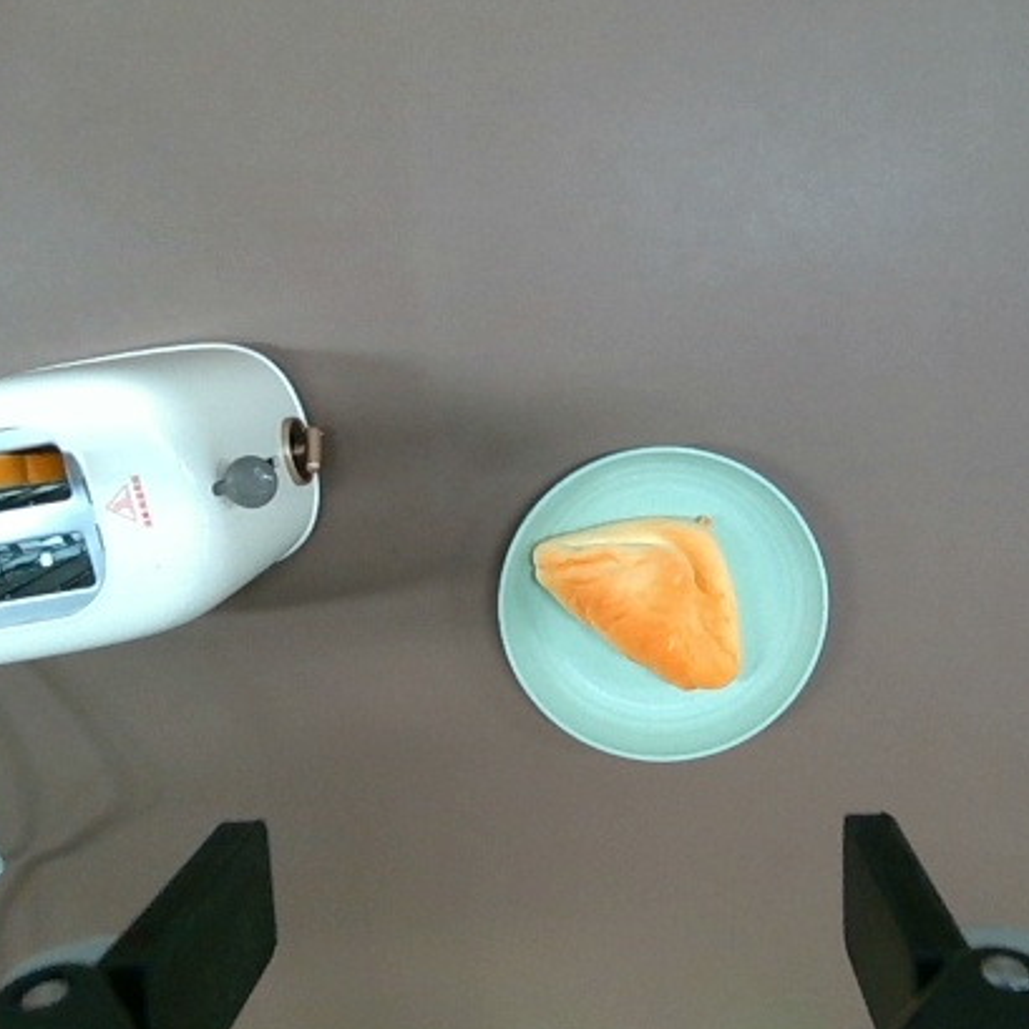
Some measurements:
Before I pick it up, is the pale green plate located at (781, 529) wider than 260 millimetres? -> No.
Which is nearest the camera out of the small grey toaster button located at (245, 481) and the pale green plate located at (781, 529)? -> The small grey toaster button.
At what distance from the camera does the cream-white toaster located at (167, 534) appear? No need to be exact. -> 43 centimetres.
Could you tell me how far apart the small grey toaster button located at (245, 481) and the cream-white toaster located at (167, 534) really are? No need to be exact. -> 4 centimetres.
